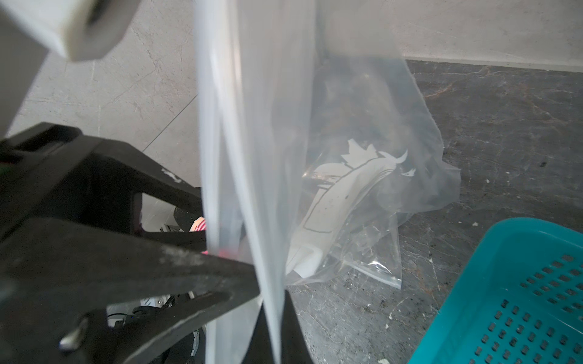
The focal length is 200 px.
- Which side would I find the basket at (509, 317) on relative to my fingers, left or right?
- Right.
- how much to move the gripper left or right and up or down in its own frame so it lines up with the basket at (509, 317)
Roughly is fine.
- 26 cm right, 14 cm down.
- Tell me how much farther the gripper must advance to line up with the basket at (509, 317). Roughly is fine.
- 8 cm.
